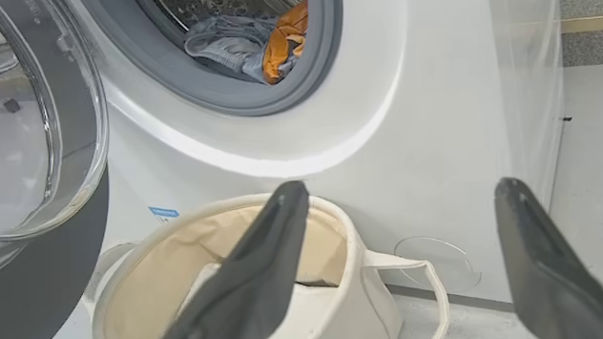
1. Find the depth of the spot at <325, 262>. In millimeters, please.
Close to 597 millimeters.
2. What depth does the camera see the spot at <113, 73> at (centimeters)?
Close to 63.7 centimeters.
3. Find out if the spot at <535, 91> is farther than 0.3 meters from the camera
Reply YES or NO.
YES.
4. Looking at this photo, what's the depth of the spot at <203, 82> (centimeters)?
Roughly 59.8 centimeters from the viewpoint.
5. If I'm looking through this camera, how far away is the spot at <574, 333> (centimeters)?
It's about 6.9 centimeters away.
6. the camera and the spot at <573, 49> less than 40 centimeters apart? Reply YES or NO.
NO.
